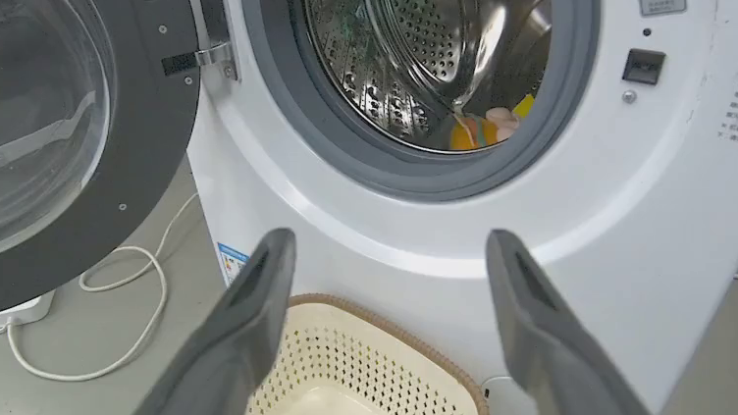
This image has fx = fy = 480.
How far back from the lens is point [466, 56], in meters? Roughly 0.781 meters
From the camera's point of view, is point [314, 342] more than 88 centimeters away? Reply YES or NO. NO
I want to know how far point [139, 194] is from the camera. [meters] Roughly 0.519 meters
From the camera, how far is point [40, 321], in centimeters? Roughly 81.5 centimeters
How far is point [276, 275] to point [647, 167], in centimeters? Roughly 33.2 centimeters
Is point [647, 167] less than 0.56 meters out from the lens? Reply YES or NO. YES
